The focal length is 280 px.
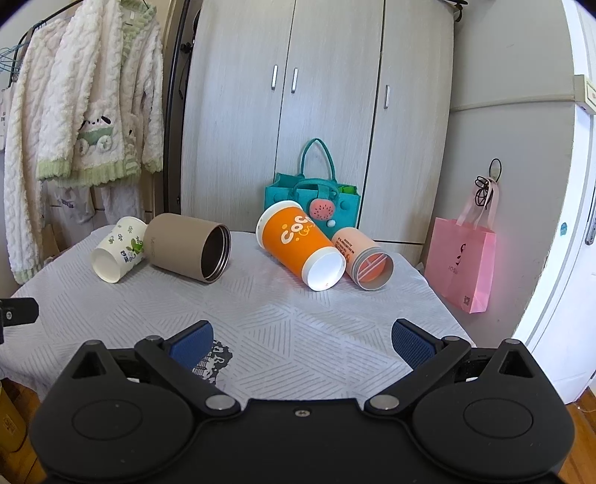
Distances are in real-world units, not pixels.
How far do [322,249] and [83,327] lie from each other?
0.289 m

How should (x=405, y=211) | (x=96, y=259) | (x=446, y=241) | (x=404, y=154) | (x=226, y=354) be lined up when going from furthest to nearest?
(x=405, y=211) > (x=404, y=154) > (x=446, y=241) > (x=96, y=259) > (x=226, y=354)

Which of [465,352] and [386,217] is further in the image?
[386,217]

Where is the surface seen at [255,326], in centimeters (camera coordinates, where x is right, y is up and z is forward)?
(-4.6, -6.8, 27.1)

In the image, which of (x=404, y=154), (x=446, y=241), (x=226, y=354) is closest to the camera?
(x=226, y=354)

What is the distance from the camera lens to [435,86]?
34.64 inches

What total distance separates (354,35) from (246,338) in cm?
107.8

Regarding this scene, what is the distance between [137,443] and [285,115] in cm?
100.5

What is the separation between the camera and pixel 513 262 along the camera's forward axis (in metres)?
0.629

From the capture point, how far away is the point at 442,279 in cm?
90.1

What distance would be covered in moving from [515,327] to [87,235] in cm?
175.8

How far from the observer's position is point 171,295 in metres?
0.296

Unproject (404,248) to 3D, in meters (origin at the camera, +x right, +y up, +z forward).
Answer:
(0.453, 0.050, 1.165)

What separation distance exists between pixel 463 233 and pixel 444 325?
0.641m

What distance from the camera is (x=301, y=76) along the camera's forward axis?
2.716 feet

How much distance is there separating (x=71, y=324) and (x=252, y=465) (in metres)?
0.289

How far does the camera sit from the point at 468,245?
30.64 inches

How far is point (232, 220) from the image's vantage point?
3.333 feet

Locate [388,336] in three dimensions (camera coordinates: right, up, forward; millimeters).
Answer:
(95, -83, 284)

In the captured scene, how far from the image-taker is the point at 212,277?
340 millimetres

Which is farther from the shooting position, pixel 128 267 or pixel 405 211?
pixel 405 211

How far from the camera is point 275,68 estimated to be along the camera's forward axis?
0.805m

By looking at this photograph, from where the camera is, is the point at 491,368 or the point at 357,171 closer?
the point at 491,368
